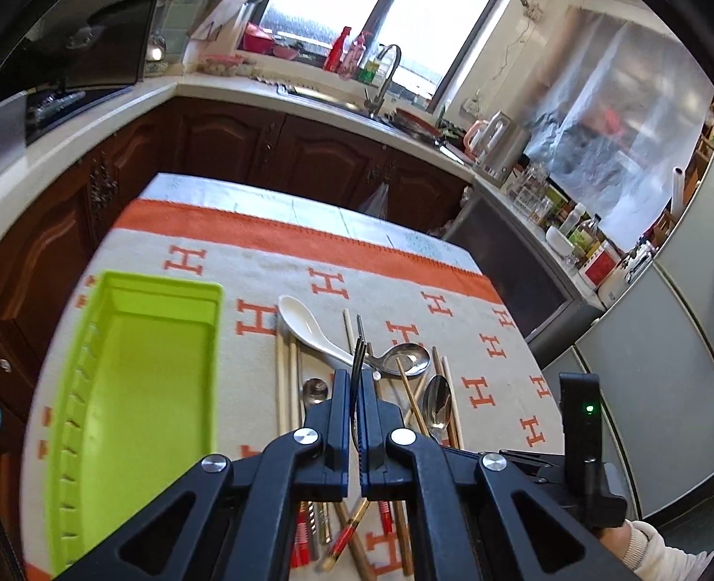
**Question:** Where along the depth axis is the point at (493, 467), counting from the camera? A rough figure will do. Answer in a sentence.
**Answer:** I'd estimate 62 mm.

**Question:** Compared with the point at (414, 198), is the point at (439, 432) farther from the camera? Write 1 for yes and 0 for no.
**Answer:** 0

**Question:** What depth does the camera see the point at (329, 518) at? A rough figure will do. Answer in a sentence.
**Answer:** The point at (329, 518) sits about 172 mm away.

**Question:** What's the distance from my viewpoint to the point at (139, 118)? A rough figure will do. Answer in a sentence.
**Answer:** The depth is 440 mm.

